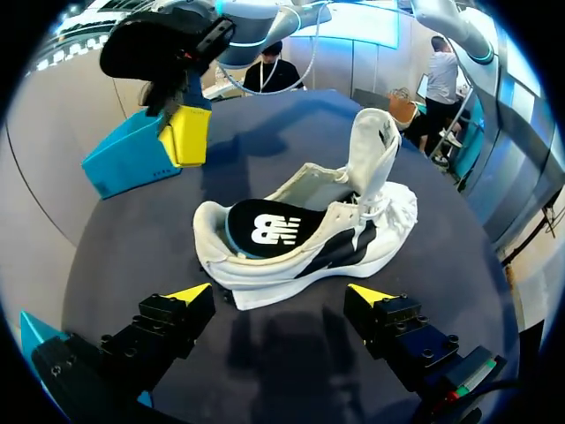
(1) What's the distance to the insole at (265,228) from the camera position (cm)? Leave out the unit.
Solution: 16.3
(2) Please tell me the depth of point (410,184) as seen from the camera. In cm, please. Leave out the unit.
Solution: 31.1
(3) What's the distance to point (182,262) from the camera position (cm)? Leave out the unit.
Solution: 23.8
